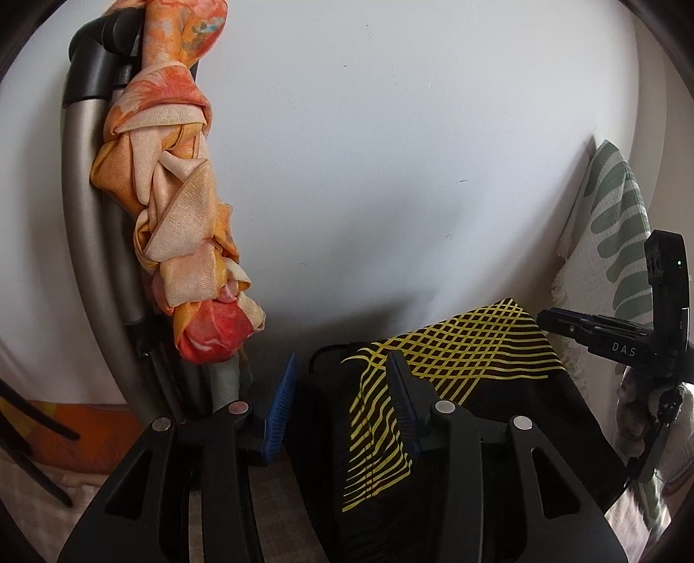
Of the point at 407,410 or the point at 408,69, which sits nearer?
the point at 407,410

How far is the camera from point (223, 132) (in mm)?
113

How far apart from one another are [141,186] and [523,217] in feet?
1.178

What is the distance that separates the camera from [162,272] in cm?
8.1

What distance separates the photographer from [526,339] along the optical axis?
0.194 meters

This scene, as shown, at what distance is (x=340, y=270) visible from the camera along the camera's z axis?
0.203 meters

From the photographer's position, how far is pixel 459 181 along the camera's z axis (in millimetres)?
198

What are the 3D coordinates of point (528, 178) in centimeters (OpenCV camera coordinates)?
(21.4, -12.3, 23.2)

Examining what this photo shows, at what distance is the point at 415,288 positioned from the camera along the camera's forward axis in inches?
10.08

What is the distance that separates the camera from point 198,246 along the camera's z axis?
3.26 inches

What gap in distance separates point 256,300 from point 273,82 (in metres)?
0.145

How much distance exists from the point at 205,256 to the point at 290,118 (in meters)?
0.091

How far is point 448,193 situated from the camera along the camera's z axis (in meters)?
0.201

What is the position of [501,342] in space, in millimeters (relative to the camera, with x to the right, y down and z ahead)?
(135, 48, 193)

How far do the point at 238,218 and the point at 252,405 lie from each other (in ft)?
0.358

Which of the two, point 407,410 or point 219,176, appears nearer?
point 407,410

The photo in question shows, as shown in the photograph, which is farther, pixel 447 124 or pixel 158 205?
pixel 447 124

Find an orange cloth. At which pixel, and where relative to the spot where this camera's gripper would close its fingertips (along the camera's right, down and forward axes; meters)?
(181,182), offset (-0.051, -0.068, -0.061)
